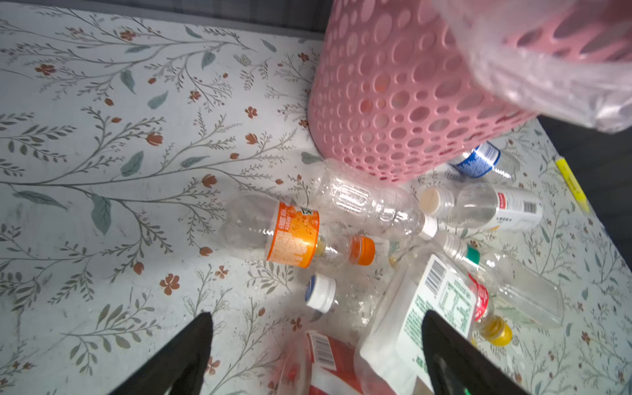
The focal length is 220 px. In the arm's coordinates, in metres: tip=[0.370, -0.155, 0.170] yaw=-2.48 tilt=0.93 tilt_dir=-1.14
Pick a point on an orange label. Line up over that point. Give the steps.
Orange label: at (293, 249)
Going straight down, the gripper lands at: (269, 314)
Offset right in the image ≈ 0.011 m
Offset up in the image ≈ 0.052 m
Image right, in the arm's axes = (cos(yaw), sin(yaw)) = (cos(-2.48), sin(-2.48)) = (-0.789, -0.614)
Image up, in the arm's axes = (-sin(yaw), cos(yaw)) = (0.614, -0.789)
Move = offset right * image right + offset up * image up = 0.011 * (-0.789, -0.614) + 0.052 * (0.614, -0.789) = (0.023, -0.048) m
New position = tip + move = (0.370, -0.155) + (0.023, -0.048) = (0.393, -0.203) m
Distance to move = sqrt(0.023^2 + (-0.048)^2) = 0.053 m
Lined up before the move (within 0.02 m)? 0.053 >= 0.02, so no
